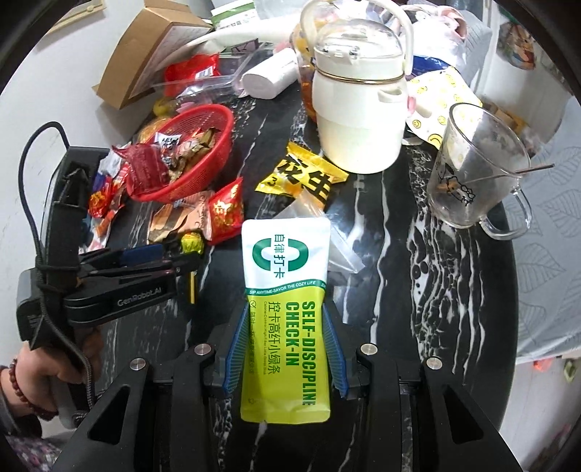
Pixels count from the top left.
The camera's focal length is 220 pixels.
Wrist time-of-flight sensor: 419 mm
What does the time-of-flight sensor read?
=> The time-of-flight sensor reads 419 mm.
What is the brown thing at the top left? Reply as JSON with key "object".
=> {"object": "cardboard box"}
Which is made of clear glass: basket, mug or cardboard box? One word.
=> Mug
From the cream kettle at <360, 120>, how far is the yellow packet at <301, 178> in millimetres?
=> 81
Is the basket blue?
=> No, it's red.
